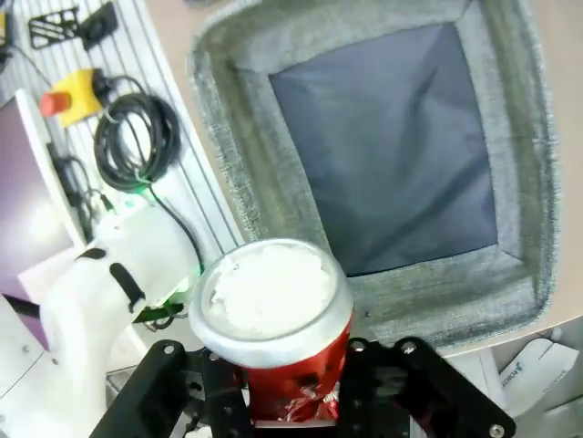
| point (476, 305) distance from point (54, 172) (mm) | 671 |
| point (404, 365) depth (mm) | 97 |
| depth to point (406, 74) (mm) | 233 |
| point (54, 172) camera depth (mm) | 498 |
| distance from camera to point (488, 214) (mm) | 263 |
